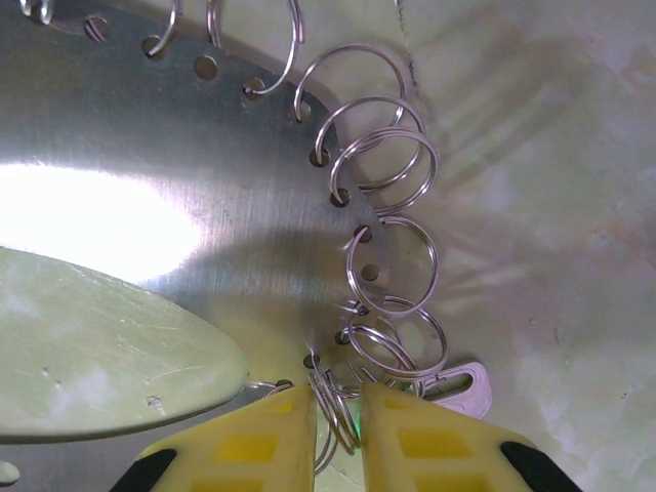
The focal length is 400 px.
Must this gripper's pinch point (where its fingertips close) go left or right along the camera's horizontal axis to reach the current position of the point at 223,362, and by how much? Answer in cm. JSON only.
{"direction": "left", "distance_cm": 2.8}

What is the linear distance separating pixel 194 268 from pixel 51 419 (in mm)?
54

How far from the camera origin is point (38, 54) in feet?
0.251

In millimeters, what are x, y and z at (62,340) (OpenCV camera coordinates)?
(-63, 22, 93)

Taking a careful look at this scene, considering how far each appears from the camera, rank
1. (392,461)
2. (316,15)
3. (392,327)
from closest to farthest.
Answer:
1. (392,461)
2. (316,15)
3. (392,327)

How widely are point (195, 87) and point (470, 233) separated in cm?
7.0

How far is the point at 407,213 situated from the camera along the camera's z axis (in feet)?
0.308

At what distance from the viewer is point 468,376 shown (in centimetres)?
10.9

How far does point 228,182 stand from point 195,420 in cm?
6.2

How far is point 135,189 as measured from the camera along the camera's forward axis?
85mm

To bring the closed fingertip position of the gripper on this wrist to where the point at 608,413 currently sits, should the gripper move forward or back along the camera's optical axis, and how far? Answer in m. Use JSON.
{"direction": "forward", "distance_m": 0.025}

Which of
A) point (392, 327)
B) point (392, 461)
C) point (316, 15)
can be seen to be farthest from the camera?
point (392, 327)

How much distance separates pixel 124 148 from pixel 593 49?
0.344 ft

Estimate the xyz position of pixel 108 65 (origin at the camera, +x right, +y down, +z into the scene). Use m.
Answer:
(-0.044, -0.036, 0.078)

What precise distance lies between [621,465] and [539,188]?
97 mm

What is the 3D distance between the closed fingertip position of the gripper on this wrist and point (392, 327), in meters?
0.023

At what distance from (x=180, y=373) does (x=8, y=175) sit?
0.188 ft

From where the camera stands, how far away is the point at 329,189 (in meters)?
0.090

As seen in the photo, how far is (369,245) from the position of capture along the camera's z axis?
9.5 centimetres

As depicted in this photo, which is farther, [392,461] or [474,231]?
[474,231]

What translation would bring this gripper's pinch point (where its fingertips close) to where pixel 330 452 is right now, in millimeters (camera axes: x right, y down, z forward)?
(-2, 20, 17)

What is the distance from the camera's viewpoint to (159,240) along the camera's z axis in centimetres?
8.9

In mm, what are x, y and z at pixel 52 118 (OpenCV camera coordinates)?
(-56, -26, 80)

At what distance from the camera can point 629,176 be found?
0.321 ft

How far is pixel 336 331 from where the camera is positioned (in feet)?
0.328

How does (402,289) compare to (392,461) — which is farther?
(402,289)
